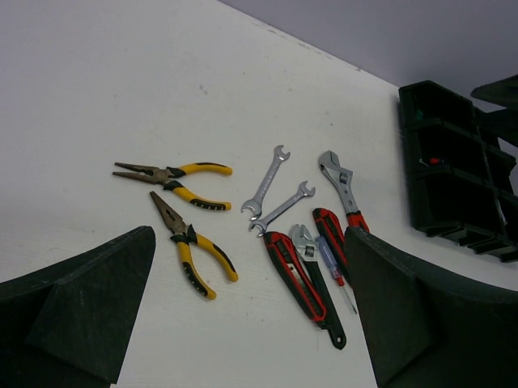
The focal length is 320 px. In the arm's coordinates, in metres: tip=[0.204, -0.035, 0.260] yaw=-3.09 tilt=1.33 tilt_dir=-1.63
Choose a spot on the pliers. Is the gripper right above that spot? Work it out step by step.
Pliers: pixel (148, 174)
Spot straight below the gripper: (163, 297)
Gap right in the image ~ -0.039 m
Gap up in the image ~ 0.160 m
Image right, in the arm's axes = (cos(yaw), sin(yaw)) = (cos(-3.09), sin(-3.09)) = (-0.999, -0.052)
Image up, in the arm's axes = (-sin(yaw), cos(yaw)) = (0.052, -0.999)
Move = gap right * image right + gap up * image up = -0.039 * (-0.999, -0.052) + 0.160 * (0.052, -0.999) = (0.047, -0.158) m
Goal = tip + move = (0.204, -0.035) + (0.047, -0.158) = (0.251, -0.193) m
Distance to move = sqrt(0.047**2 + (-0.158)**2) = 0.165 m
Lined up (within 0.02 m)? 0.165 >= 0.02, so no
